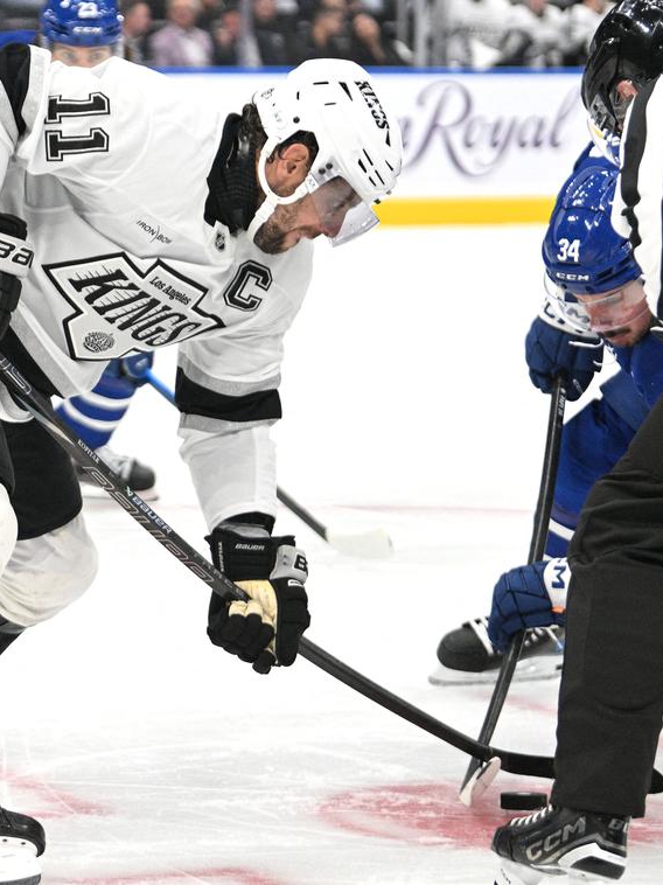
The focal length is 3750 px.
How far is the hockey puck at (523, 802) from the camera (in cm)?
503.5
